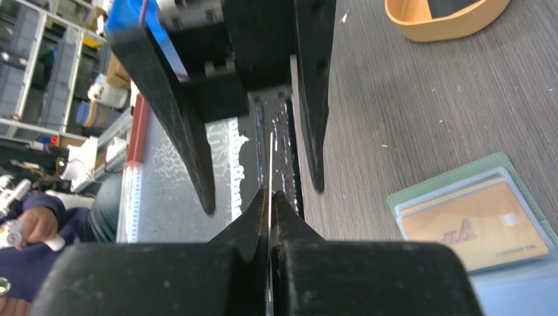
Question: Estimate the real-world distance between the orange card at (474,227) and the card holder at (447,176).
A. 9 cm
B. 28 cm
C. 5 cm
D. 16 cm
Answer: C

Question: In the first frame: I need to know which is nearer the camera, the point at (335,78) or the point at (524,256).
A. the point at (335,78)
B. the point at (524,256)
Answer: B

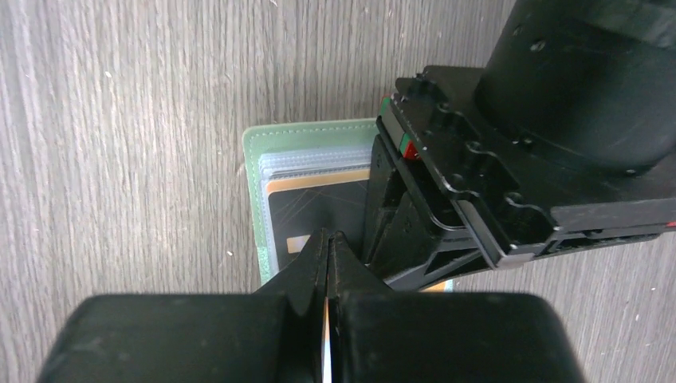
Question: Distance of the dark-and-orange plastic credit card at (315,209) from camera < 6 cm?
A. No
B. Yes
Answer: A

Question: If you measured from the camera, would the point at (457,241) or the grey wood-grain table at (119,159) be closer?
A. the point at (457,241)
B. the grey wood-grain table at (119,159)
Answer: A

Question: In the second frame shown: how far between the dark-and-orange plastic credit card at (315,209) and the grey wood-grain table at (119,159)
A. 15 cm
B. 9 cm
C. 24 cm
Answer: B

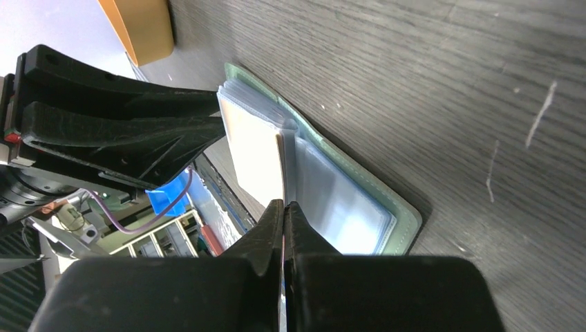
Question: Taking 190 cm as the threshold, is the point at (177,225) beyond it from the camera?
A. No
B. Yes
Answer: B

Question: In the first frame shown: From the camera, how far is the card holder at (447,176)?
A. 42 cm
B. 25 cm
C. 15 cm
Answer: B

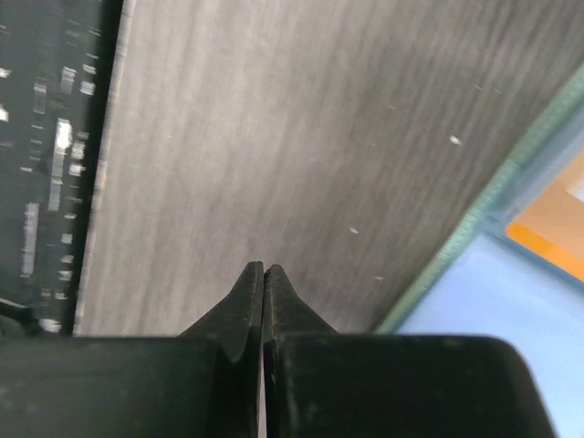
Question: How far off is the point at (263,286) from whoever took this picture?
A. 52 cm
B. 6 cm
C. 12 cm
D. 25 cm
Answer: C

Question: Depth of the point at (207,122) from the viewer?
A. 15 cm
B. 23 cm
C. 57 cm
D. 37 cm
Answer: A

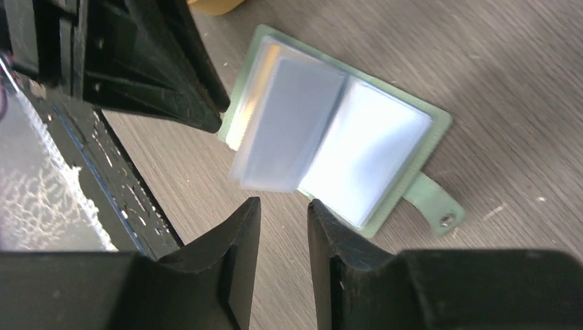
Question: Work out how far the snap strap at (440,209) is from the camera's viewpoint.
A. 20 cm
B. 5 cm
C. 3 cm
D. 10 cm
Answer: A

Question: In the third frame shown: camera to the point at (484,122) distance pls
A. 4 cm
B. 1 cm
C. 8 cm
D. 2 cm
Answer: C

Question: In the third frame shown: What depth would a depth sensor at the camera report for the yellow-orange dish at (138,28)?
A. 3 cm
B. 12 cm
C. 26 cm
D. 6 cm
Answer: C

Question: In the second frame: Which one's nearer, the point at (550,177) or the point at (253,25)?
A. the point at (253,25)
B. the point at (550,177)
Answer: B

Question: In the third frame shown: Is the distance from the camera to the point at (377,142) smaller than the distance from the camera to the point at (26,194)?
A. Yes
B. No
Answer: A

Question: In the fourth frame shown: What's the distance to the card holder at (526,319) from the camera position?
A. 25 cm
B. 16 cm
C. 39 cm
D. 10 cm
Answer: B

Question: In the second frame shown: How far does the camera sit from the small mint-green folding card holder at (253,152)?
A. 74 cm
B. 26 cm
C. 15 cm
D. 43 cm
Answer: C

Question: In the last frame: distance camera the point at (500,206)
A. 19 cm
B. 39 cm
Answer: A

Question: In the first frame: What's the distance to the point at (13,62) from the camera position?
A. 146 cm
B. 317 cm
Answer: B

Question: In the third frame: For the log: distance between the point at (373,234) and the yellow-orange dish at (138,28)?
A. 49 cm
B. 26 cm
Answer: B

